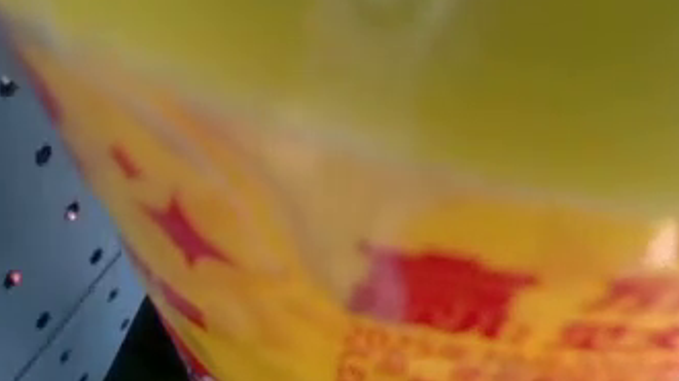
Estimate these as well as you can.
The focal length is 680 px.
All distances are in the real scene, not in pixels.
### how far away is the point at 3,73 from the point at 36,184
~1.3 in

### What depth would a depth sensor at the camera report for the point at 27,336?
~7.1 in

### Distance of the point at 3,73 from the lens?
~5.3 in

